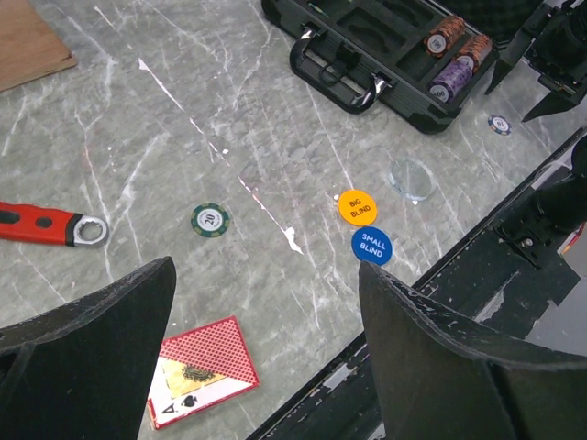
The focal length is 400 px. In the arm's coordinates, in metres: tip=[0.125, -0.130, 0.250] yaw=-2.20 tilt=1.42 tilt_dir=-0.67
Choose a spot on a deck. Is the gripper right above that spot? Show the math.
Deck: pixel (211, 367)
Spot straight below the gripper: (208, 370)
Error right in the picture ≈ 0.003 m
Error up in the picture ≈ 0.003 m
Picture right, in the arm's axes = (cos(yaw), sin(yaw)) = (cos(-2.20), sin(-2.20)) = (-0.589, -0.808)
Picture up, in the arm's axes = (-sin(yaw), cos(yaw)) = (0.808, -0.589)
Move = error right · picture right + error up · picture up = 0.003 · (-0.589, -0.808) + 0.003 · (0.808, -0.589) = (0.001, -0.004) m
Target = tip + move = (0.125, -0.130) + (0.001, -0.004) = (0.126, -0.134) m
Distance to move = √(0.001² + (-0.004)²) = 0.004 m
Lined up (within 0.02 m)? 0.004 < 0.02, so yes
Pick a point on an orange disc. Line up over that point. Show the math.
Orange disc: pixel (356, 207)
Spot straight below the gripper: (208, 370)
Error right in the picture ≈ 0.157 m
Error up in the picture ≈ 0.194 m
Picture right, in the arm's axes = (cos(yaw), sin(yaw)) = (cos(-2.20), sin(-2.20)) = (-0.589, -0.808)
Picture up, in the arm's axes = (-sin(yaw), cos(yaw)) = (0.808, -0.589)
Move = error right · picture right + error up · picture up = 0.157 · (-0.589, -0.808) + 0.194 · (0.808, -0.589) = (0.064, -0.241) m
Target = tip + move = (0.125, -0.130) + (0.064, -0.241) = (0.189, -0.371) m
Distance to move = √(0.064² + (-0.241)²) = 0.249 m
Lined up to begin with (within 0.02 m)? 0.249 ≥ 0.02, so no
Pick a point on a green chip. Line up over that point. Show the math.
Green chip: pixel (210, 220)
Spot straight below the gripper: (208, 370)
Error right in the picture ≈ -0.012 m
Error up in the picture ≈ 0.154 m
Picture right, in the arm's axes = (cos(yaw), sin(yaw)) = (cos(-2.20), sin(-2.20)) = (-0.589, -0.808)
Picture up, in the arm's axes = (-sin(yaw), cos(yaw)) = (0.808, -0.589)
Move = error right · picture right + error up · picture up = -0.012 · (-0.589, -0.808) + 0.154 · (0.808, -0.589) = (0.132, -0.081) m
Target = tip + move = (0.125, -0.130) + (0.132, -0.081) = (0.257, -0.211) m
Distance to move = √(0.132² + (-0.081)²) = 0.155 m
Lined up to begin with (within 0.02 m)? 0.155 ≥ 0.02, so no
